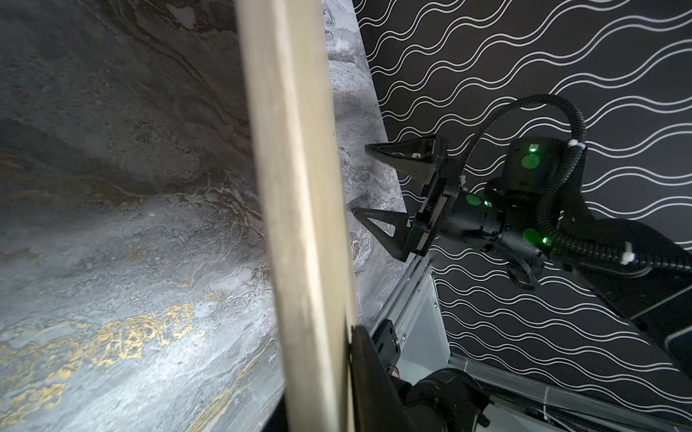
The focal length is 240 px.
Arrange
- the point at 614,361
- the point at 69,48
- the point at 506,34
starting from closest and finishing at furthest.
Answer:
the point at 69,48
the point at 506,34
the point at 614,361

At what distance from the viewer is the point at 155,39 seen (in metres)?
0.186

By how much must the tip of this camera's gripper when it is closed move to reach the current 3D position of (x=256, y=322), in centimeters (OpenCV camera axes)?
(-8.2, 5.6, 13.7)

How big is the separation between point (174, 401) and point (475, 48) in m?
0.525

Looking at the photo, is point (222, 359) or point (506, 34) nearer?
point (222, 359)

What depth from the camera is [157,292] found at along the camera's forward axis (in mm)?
177

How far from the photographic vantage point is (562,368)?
0.450 metres

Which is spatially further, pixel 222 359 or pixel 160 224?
pixel 222 359

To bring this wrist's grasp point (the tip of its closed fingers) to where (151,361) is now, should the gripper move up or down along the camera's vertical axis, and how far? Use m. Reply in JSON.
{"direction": "down", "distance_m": 0.055}

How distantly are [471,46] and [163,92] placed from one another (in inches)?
16.26

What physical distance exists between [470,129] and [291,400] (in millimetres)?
455

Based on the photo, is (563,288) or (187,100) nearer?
(187,100)

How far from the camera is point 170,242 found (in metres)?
0.185

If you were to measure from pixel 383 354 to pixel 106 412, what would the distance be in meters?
0.320

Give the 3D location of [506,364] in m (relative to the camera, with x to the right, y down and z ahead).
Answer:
(0.355, 0.323, 0.519)

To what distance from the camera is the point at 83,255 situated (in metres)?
0.150

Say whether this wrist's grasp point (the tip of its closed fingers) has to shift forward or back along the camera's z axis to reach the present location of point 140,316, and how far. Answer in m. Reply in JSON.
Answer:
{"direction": "forward", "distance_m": 0.074}

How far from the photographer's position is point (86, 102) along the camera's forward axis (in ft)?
0.511

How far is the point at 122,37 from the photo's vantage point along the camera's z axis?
171mm

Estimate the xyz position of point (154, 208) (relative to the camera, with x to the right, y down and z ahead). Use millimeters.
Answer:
(-138, 3, 178)

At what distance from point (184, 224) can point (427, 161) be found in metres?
0.231

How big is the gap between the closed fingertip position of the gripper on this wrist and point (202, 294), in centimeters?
15.5

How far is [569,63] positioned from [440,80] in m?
0.164

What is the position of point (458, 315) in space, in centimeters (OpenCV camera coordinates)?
(26.9, 23.9, 55.4)

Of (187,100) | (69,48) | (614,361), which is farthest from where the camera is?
(614,361)

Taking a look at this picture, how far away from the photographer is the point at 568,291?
0.401 m

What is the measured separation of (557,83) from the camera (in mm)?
329
